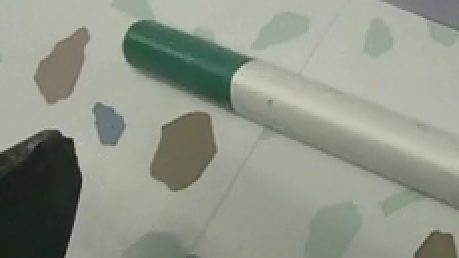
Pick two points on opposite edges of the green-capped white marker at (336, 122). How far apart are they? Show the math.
Real size ≈ 1.3 cm
Endpoints: (325, 150), (349, 95)
Size in the image = sqrt((349 - 325)^2 + (150 - 95)^2) = 60 px
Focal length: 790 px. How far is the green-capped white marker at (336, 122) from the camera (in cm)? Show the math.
Distance from the camera = focal length * real size / size in the image = 790 * 1.3 / 60 = 17.1 cm
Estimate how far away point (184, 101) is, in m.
0.18
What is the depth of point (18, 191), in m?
0.12
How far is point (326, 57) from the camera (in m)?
0.18
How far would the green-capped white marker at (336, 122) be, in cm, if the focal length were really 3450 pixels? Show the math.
Distance from the camera = focal length * real size / size in the image = 3450 * 1.3 / 60 = 74.8 cm
